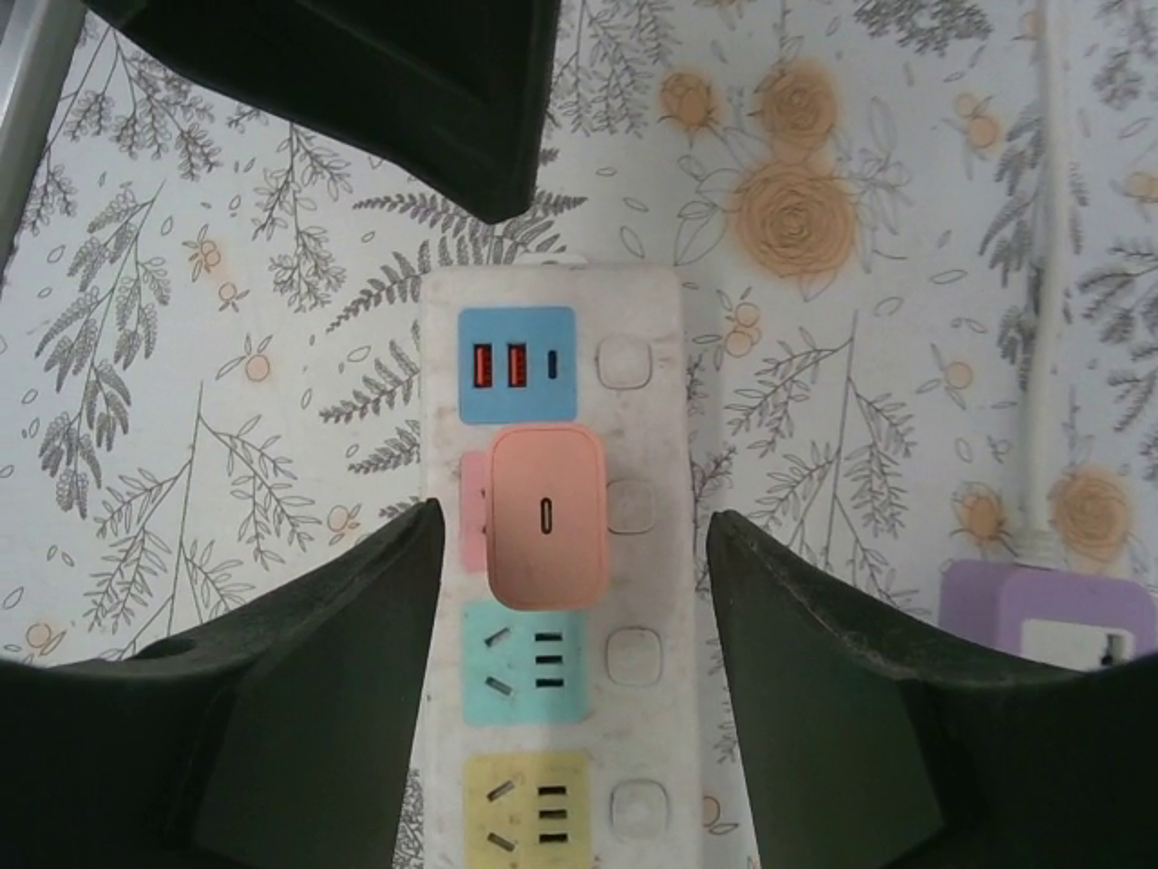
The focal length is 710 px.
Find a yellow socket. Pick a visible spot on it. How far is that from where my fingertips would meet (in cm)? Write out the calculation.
Where the fingertips would meet: at (574, 523), depth ~ 14.9 cm
Yellow socket: at (525, 806), depth ~ 19.5 cm
Forward = object depth - fingertip depth = 19.5 - 14.9 = 4.6 cm
Right of the fingertips ~ -1.4 cm
Down from the fingertips ~ 8.4 cm
Distance = sqrt(forward**2 + right**2 + down**2) = sqrt(4.6**2 + (-1.4)**2 + 8.4**2) = 9.7 cm
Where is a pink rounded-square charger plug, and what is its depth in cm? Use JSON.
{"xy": [549, 516], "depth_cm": 16.2}
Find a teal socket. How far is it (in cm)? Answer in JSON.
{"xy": [525, 661], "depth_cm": 19.8}
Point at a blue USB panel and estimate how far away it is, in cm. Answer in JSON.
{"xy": [516, 362], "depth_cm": 20.8}
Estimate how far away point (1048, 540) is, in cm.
23.9
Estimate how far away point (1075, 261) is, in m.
0.25
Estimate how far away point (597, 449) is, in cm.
16.3
